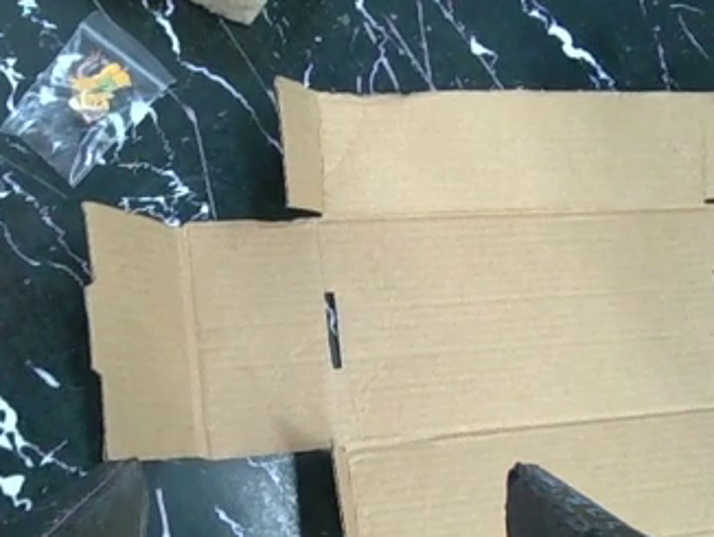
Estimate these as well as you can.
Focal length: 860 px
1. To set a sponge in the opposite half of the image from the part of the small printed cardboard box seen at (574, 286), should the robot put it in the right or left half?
left
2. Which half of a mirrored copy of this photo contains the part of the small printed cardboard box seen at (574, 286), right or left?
left
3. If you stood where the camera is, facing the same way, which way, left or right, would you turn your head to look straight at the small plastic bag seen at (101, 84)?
left
